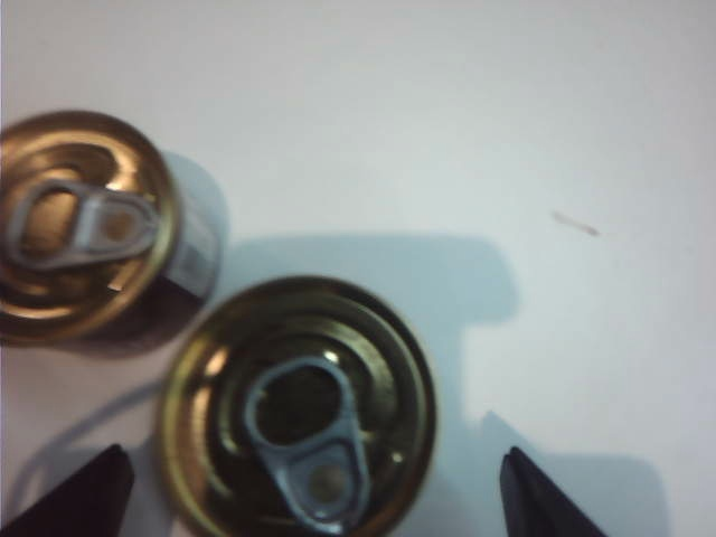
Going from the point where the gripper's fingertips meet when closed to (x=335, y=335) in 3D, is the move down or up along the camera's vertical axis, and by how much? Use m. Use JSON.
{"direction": "up", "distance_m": 0.024}

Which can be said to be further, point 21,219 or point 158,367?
point 158,367

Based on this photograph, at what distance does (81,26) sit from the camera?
169 millimetres

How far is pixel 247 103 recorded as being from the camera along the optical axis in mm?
157

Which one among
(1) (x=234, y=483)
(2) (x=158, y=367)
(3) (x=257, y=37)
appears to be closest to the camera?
(1) (x=234, y=483)

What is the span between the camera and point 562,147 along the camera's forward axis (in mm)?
147

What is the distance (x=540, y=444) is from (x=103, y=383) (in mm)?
114

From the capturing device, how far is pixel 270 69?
0.160 metres

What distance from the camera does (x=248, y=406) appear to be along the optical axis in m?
0.097

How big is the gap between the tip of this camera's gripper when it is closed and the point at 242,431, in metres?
0.016

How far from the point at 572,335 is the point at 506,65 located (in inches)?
3.27

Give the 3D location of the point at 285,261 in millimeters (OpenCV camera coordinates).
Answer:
(-22, -2, 143)

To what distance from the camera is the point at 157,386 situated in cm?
13.5

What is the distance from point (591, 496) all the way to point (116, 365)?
0.124 m

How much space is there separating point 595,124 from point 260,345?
0.378 feet

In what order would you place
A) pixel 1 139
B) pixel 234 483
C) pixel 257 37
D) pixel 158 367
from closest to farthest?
pixel 234 483
pixel 1 139
pixel 158 367
pixel 257 37

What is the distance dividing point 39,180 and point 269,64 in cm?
7.7

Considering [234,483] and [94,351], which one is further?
[94,351]

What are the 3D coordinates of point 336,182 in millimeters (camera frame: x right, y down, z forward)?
(-8, -25, 148)

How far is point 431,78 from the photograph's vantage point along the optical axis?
0.511 feet

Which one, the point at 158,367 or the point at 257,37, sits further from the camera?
the point at 257,37

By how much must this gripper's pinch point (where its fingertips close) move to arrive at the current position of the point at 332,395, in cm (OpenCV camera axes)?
(0.3, -1.3, 0.2)

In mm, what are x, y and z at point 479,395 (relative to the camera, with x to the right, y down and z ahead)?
(29, 33, 130)

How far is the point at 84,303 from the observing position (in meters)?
0.103

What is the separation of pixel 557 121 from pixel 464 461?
3.89 inches

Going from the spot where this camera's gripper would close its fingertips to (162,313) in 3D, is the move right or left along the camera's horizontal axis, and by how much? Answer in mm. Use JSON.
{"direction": "left", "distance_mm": 39}

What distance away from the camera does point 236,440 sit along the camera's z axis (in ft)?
0.316
